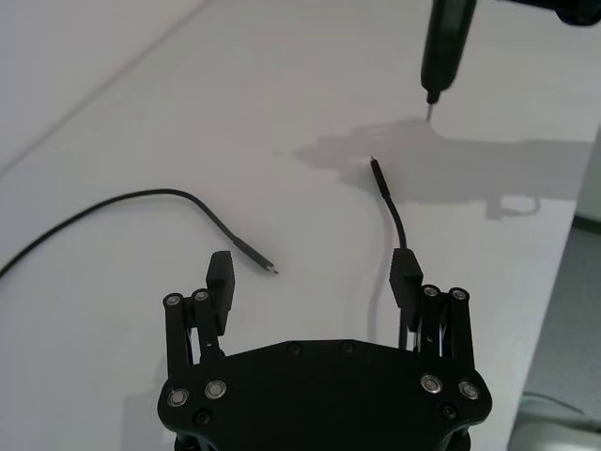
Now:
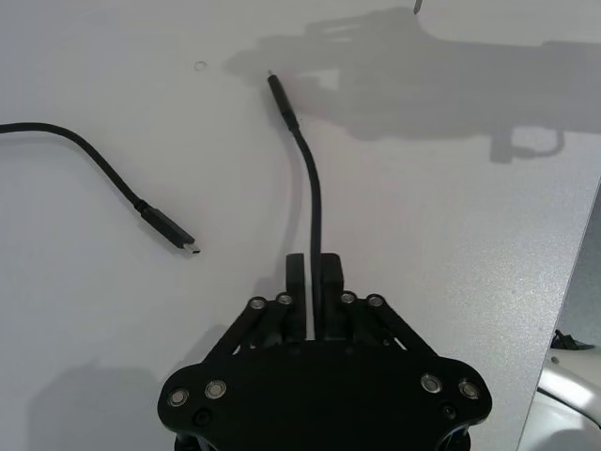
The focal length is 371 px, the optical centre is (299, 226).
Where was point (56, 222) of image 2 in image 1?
[182, 252]
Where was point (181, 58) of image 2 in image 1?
[264, 150]
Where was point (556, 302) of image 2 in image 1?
[539, 315]
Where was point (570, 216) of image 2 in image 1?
[547, 256]
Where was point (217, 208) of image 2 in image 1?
[289, 246]
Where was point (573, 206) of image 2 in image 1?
[549, 249]
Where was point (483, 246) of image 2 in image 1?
[481, 276]
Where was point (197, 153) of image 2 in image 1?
[275, 210]
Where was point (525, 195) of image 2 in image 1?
[512, 242]
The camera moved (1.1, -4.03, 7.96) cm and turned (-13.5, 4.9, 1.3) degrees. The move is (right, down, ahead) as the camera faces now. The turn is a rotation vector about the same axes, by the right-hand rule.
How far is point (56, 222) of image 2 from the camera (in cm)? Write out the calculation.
Same point in image 1: (182, 252)
Lens distortion: small
Corrected for the turn = (182, 252) rotated by (13.5, -4.9, -1.3) degrees = (144, 167)
Parallax in x = 144 − 56 = 88 px
Pixels from centre = 144 − 299 = -155 px
Depth = (focal length × move right − pixels from centre × move ahead) ÷ parallax = (371 × 1.1 − (-155) × 7.96) ÷ 88 = (408.1 − (-1233.8)) ÷ 88 = 1641.9 ÷ 88 = 18.7 cm
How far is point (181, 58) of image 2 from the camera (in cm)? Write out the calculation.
Same point in image 1: (264, 150)
Lens distortion: small
Corrected for the turn = (264, 150) rotated by (13.5, -4.9, -1.3) degrees = (224, 52)
Parallax in x = 224 − 181 = 43 px
Pixels from centre = 224 − 299 = -75 px
Depth = (focal length × move right − pixels from centre × move ahead) ÷ parallax = (371 × 1.1 − (-75) × 7.96) ÷ 43 = (408.1 − (-597)) ÷ 43 = 1005.1 ÷ 43 = 23.4 cm
